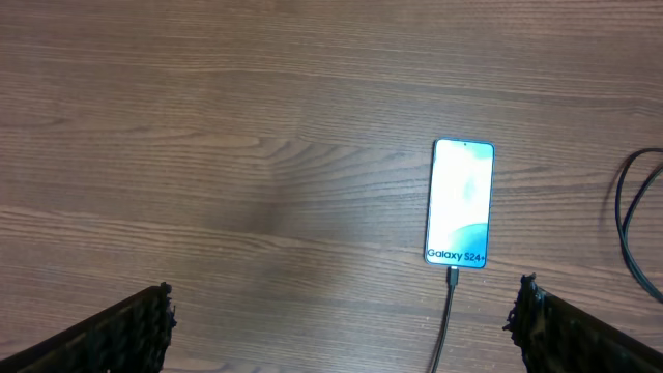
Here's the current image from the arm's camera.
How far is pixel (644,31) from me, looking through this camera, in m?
Looks like 0.441 meters.
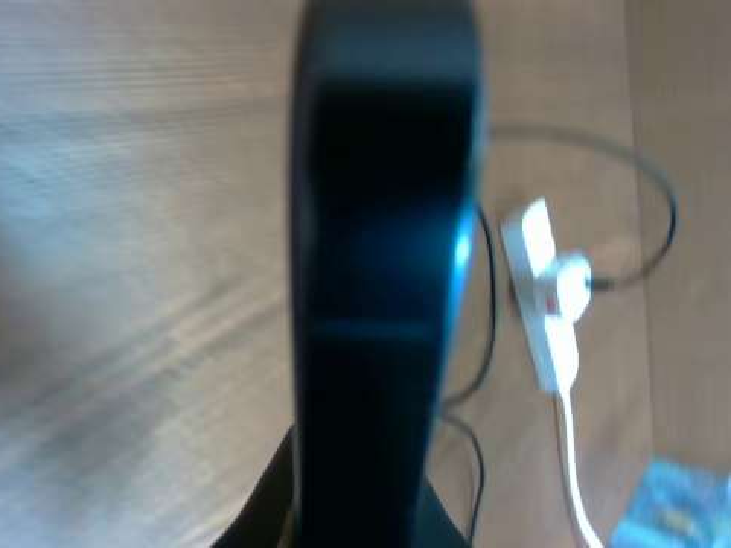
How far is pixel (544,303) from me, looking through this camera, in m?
Looks like 0.487 meters.
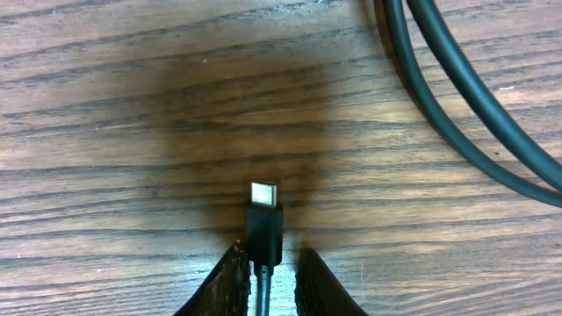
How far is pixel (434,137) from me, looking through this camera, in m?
Looks like 0.088 meters.
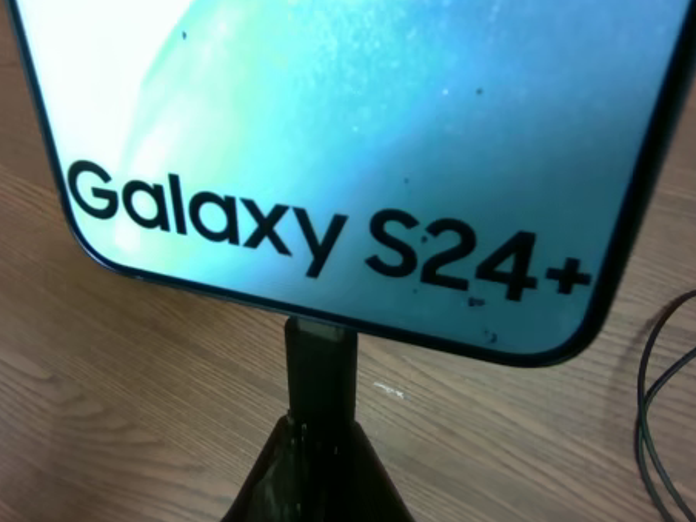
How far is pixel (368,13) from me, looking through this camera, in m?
Looks like 0.049 meters.
